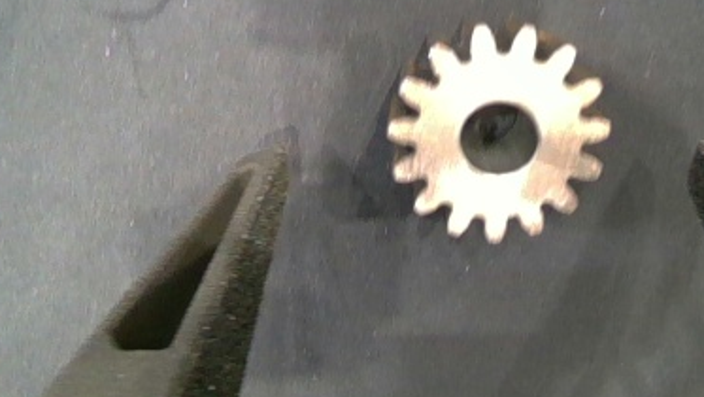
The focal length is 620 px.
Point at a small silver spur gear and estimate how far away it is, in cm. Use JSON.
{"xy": [502, 91], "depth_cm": 11.3}
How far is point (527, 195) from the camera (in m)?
0.120
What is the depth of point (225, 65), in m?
0.133
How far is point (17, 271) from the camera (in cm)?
15.0
